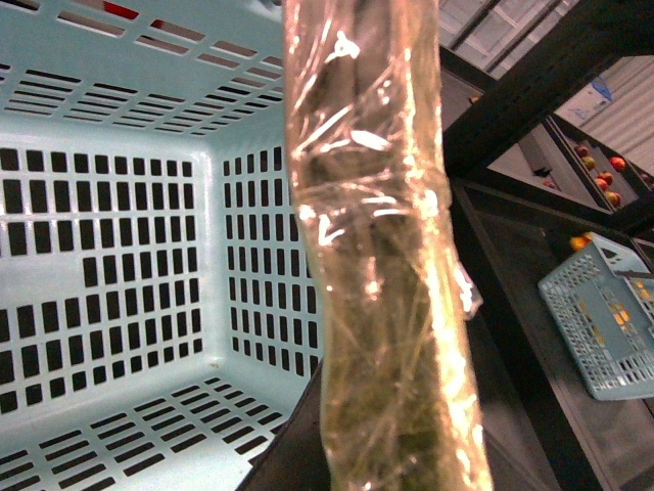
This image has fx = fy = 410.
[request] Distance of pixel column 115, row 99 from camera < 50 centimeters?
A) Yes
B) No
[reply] A
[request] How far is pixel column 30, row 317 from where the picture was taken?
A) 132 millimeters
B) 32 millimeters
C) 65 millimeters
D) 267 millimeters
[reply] D
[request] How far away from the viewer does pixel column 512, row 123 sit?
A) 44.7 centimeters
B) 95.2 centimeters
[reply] B
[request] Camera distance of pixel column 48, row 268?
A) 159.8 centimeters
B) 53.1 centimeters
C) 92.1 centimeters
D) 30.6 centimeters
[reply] D
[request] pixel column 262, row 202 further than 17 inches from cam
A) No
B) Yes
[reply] A
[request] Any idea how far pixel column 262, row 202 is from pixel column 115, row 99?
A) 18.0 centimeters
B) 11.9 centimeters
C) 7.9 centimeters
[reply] B
